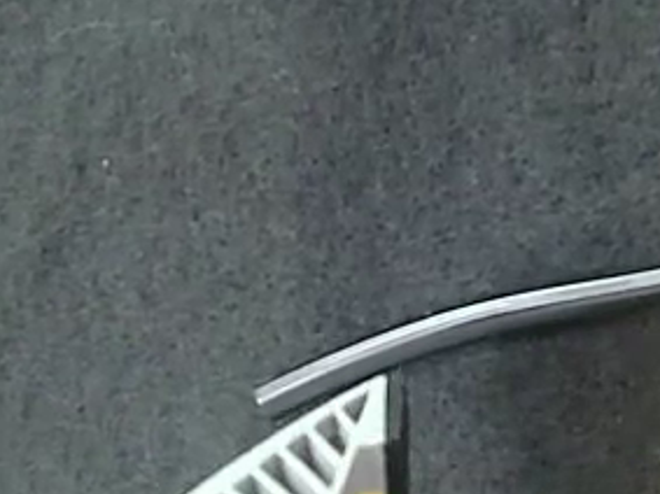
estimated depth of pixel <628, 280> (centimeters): 16
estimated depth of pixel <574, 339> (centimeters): 17
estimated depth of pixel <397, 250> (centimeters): 19
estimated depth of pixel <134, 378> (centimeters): 21
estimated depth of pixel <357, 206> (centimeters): 19
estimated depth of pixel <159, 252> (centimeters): 21
